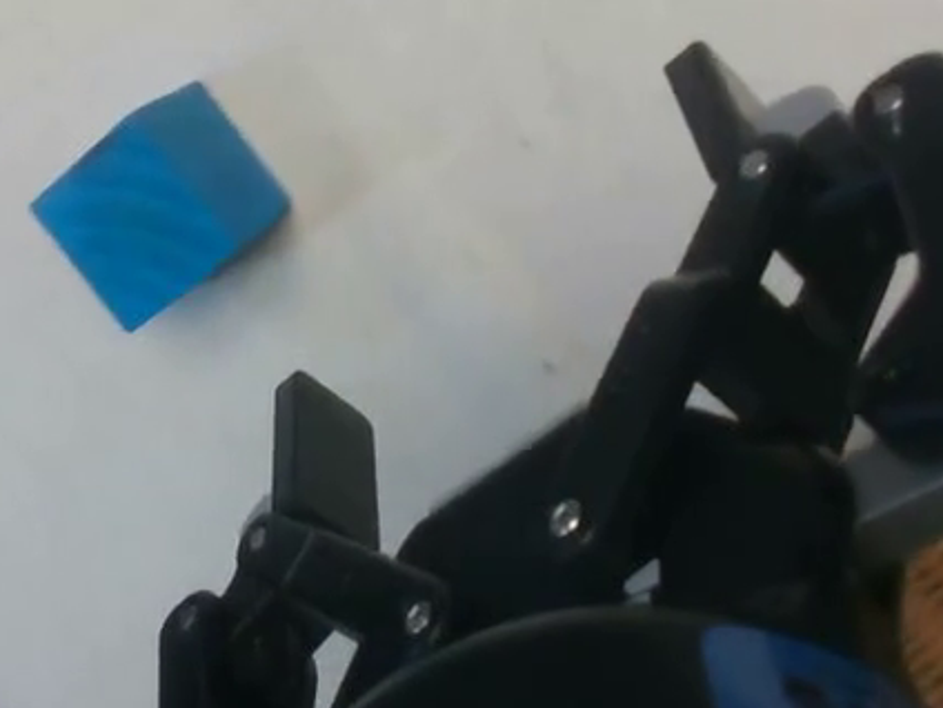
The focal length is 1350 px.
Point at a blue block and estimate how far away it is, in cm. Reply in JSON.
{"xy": [172, 192], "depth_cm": 38.9}
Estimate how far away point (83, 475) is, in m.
0.506
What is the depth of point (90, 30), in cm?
43.3
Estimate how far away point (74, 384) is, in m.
0.491
